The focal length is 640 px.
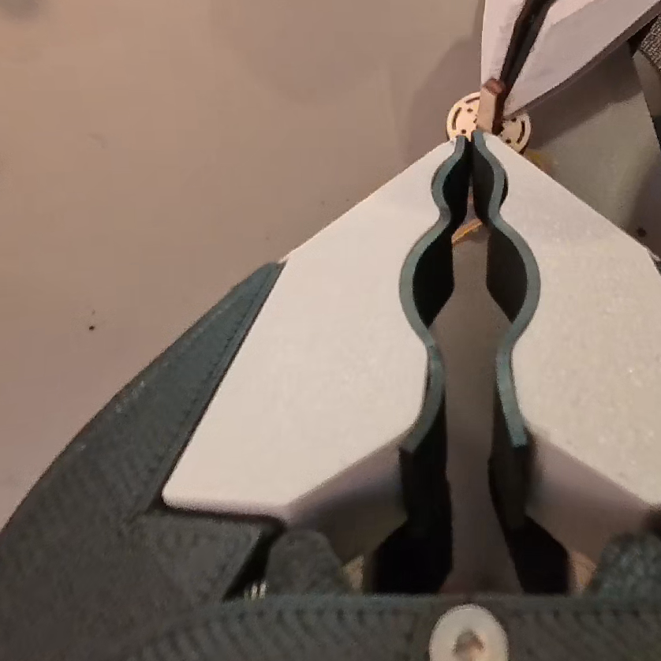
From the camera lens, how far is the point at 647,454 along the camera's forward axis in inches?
2.59

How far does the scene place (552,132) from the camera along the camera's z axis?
16.9cm

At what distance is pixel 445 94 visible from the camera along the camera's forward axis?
17.4cm

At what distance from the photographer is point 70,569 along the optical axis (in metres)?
0.070

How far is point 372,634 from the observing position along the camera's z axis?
0.183 ft

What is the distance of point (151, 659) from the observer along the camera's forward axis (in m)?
0.059

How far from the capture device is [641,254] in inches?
3.47

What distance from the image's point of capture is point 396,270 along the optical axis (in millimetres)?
94
